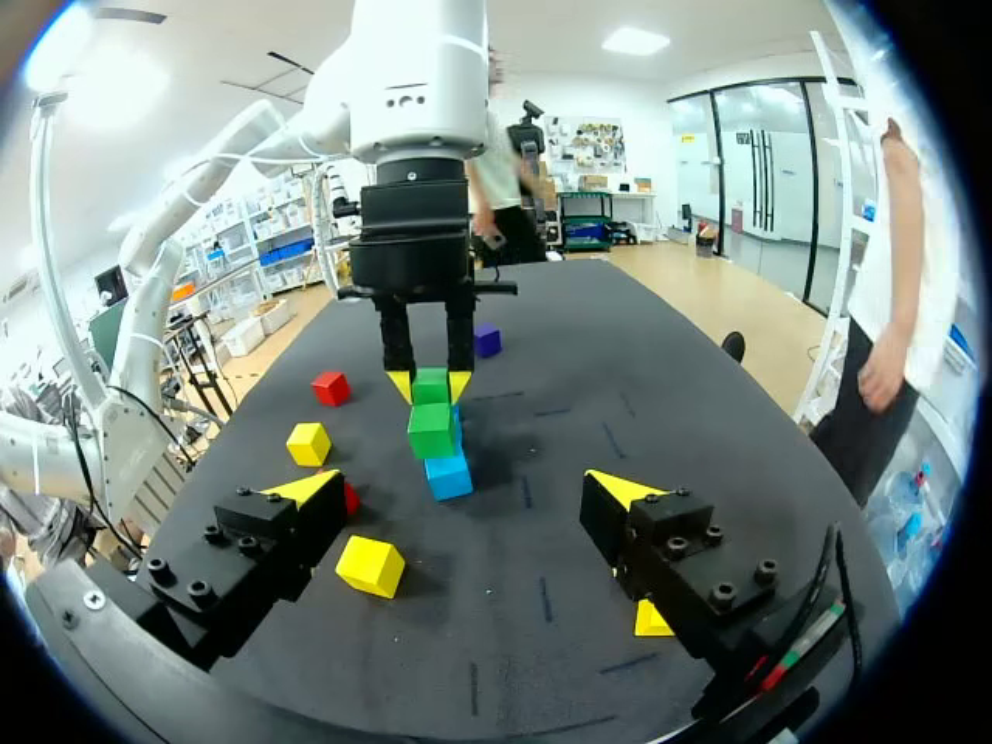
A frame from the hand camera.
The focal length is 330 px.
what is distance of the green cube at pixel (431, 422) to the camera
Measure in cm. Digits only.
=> 22.8
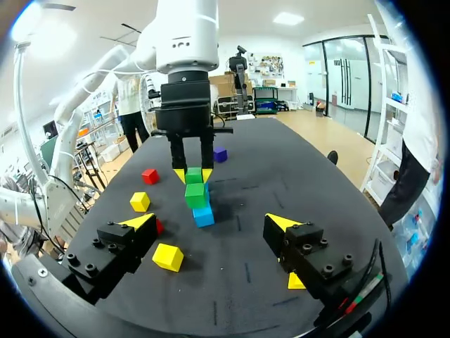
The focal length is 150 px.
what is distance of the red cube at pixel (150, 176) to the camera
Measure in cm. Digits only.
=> 35.1
